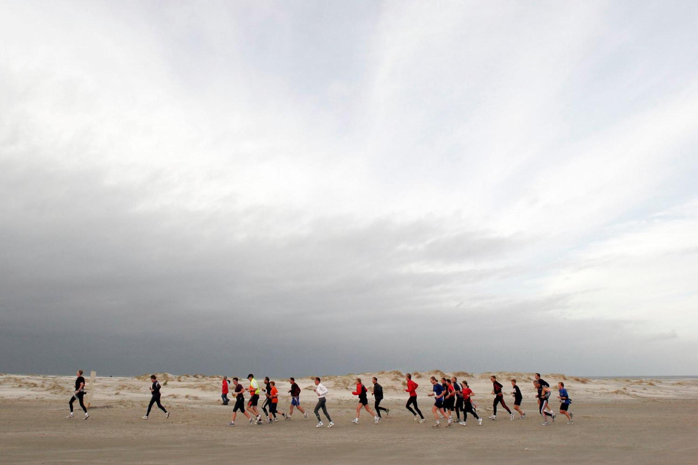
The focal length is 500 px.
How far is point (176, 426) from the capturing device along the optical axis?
19547 mm

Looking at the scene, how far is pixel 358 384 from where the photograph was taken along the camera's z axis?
864 inches

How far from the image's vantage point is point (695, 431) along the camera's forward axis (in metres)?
18.1

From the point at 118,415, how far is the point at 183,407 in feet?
15.3

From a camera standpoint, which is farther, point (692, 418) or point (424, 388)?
point (424, 388)

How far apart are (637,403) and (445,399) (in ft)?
64.6

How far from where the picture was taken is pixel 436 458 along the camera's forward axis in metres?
12.8

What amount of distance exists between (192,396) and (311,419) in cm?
1426

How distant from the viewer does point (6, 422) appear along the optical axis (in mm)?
19562

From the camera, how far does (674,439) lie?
52.6 feet

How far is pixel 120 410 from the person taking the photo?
81.0ft

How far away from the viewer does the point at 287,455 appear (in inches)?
527

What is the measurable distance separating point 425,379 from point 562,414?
2356 centimetres

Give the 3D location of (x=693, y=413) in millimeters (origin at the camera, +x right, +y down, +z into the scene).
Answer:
(17606, 9235, 25750)

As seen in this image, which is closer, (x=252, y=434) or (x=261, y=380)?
(x=252, y=434)

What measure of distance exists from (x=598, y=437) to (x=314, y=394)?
23.3m

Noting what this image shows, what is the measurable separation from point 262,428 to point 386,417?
6.69 meters

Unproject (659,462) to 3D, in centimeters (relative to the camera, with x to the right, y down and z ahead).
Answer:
(741, 548, 1203)

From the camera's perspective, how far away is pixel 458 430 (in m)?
19.1

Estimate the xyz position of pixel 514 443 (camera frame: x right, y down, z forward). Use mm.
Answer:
(5108, 6499, 15516)

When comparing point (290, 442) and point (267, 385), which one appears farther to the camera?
point (267, 385)

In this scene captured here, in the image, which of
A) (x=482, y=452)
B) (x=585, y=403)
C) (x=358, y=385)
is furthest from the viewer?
(x=585, y=403)

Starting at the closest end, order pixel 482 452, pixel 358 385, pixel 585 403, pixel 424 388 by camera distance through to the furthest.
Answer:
1. pixel 482 452
2. pixel 358 385
3. pixel 585 403
4. pixel 424 388
